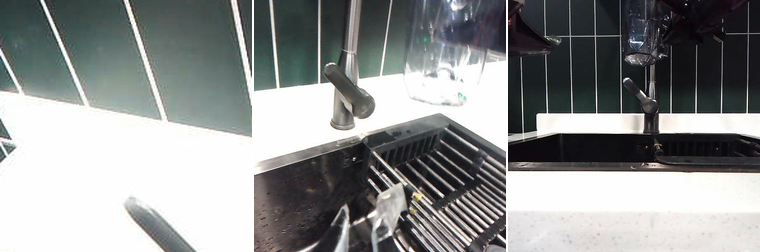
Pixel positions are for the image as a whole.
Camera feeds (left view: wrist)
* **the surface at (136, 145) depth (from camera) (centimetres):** 44.9
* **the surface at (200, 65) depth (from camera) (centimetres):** 36.5
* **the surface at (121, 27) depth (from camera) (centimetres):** 38.6
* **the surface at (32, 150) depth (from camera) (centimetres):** 54.0
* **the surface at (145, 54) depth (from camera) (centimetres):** 38.8
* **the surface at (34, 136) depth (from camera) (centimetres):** 52.8
